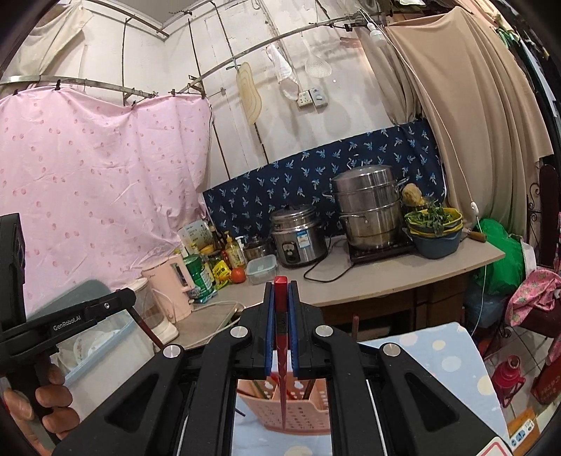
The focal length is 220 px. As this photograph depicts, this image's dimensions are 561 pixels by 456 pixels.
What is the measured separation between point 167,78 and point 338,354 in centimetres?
182.8

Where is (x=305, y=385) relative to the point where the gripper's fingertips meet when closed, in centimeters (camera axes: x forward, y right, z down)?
(18.7, 4.0, 22.8)

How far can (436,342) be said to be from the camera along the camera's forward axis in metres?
0.372

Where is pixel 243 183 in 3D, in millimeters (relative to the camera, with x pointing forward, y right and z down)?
(1265, -233, -310)

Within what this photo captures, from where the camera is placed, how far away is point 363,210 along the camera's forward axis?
79.4cm

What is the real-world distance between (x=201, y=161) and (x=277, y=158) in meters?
0.484

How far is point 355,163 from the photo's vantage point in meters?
1.070

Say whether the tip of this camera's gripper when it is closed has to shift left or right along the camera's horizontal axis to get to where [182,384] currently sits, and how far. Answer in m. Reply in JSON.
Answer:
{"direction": "left", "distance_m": 0.037}

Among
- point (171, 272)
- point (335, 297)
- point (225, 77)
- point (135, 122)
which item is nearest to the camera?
point (335, 297)

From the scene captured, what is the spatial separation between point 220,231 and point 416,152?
4.157ft

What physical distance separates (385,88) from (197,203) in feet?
4.407

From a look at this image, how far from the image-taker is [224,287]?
1.042 m

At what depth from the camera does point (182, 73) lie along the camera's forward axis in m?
1.153

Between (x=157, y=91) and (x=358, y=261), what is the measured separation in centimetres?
158.2

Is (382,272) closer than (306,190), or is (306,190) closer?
(382,272)

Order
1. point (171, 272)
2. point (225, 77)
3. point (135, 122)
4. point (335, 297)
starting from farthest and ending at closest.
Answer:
point (225, 77)
point (135, 122)
point (171, 272)
point (335, 297)

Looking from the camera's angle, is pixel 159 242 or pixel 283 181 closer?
pixel 159 242

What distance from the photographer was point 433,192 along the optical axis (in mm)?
899

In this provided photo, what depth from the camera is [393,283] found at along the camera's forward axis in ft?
2.118

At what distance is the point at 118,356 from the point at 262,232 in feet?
3.593

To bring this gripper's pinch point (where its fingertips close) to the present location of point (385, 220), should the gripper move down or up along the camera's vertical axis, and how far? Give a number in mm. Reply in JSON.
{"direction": "up", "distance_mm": 98}

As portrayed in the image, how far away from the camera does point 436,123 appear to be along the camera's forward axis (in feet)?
2.522

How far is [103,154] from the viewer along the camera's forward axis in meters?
0.660

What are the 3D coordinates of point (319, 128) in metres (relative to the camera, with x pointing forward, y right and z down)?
(1.165, 0.222, -0.637)

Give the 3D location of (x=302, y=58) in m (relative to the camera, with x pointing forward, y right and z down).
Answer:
(1.029, 0.128, -1.121)

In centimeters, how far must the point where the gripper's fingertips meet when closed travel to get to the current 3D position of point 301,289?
71.7
